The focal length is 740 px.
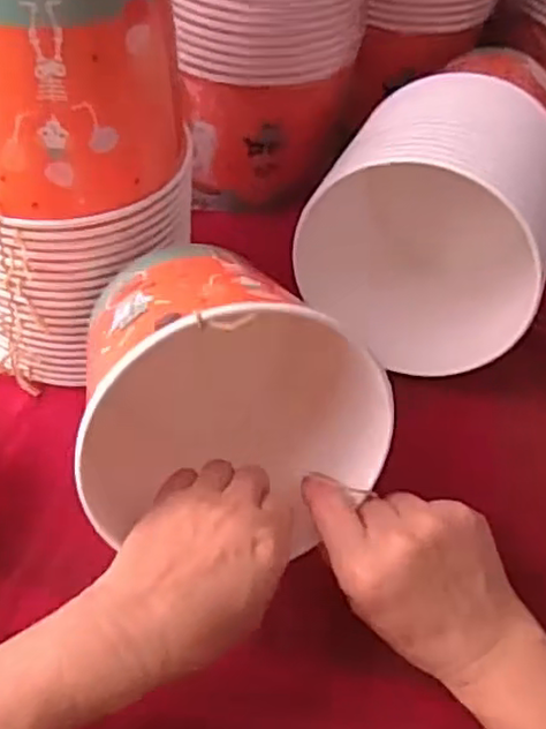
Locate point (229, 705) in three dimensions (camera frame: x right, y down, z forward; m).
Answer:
(-0.024, 0.179, 0.380)

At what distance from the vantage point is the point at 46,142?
1.298ft

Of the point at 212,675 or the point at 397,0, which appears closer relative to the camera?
the point at 212,675

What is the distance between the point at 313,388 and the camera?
0.464 meters

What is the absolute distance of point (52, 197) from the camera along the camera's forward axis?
0.417 m

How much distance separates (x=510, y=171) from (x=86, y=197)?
28.7 centimetres

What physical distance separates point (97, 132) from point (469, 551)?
298 mm

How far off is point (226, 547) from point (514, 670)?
0.155 meters

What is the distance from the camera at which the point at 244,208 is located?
688 millimetres

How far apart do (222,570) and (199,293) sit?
13.5 cm

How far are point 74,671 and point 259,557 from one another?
0.099m

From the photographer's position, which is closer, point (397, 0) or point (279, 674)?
point (279, 674)

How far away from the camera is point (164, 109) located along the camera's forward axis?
1.441 feet

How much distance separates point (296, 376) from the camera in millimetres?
464

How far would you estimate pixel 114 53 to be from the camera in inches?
15.30

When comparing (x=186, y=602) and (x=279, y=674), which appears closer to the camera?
(x=186, y=602)

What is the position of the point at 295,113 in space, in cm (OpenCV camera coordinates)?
(1.6, -20.5, 62.9)

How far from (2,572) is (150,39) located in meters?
0.318

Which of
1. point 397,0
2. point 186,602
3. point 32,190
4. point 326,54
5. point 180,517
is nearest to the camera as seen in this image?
point 186,602

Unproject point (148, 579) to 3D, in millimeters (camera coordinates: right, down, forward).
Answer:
(-59, 100, 337)

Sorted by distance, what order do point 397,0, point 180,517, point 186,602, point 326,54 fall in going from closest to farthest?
1. point 186,602
2. point 180,517
3. point 326,54
4. point 397,0

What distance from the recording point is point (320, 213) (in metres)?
0.605

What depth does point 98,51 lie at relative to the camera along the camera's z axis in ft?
1.256
